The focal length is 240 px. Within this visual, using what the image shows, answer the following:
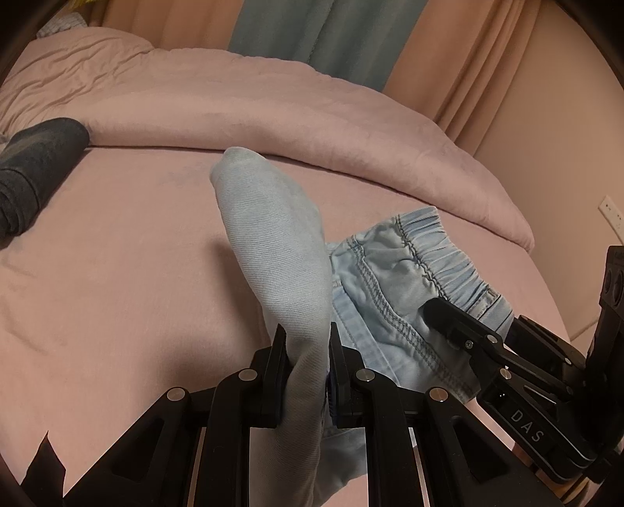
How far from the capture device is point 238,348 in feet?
0.543

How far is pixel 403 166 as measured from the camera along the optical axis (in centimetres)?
38.4

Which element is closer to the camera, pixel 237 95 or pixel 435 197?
pixel 237 95

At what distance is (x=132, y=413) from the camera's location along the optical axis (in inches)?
4.08

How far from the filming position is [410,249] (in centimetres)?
14.8

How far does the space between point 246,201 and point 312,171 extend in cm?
29.8

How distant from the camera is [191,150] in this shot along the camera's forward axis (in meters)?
0.312

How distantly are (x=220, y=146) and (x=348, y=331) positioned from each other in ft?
1.072

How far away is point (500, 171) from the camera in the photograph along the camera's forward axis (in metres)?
0.952

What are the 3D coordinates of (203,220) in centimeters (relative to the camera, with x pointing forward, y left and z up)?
(23.3, 11.3, 4.8)

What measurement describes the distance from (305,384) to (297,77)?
850 mm

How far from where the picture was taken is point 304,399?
0.072 metres

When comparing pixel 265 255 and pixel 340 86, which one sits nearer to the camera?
pixel 265 255

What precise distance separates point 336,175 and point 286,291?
1.120ft

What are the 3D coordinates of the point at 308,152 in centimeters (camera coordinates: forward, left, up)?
(34.8, 0.3, 17.8)

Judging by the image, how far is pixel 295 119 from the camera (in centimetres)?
32.1

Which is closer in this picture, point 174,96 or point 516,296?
point 174,96

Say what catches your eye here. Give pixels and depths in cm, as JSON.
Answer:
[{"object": "pant fabric", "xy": [273, 241], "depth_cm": 9.4}]
